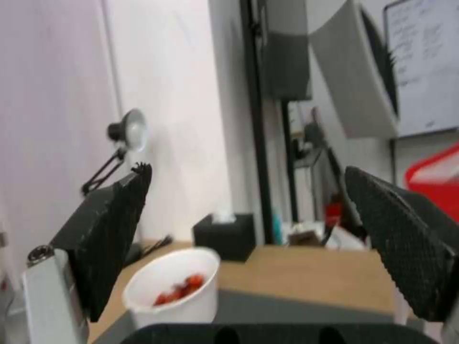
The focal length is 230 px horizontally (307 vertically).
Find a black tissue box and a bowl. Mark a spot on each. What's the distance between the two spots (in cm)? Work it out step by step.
Black tissue box: at (232, 239), depth ≈ 78.5 cm
Bowl: at (166, 271), depth ≈ 66.8 cm
Gap in the image plane ≈ 19.4 cm
Depth gap = 78.5 − 66.8 = 11.7 cm
Distance = √(gap in the image plane² + depth gap²) = √(19.4² + 11.7²) = 22.7 cm
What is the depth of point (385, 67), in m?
1.50
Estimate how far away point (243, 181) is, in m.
1.03
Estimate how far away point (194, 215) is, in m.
1.01
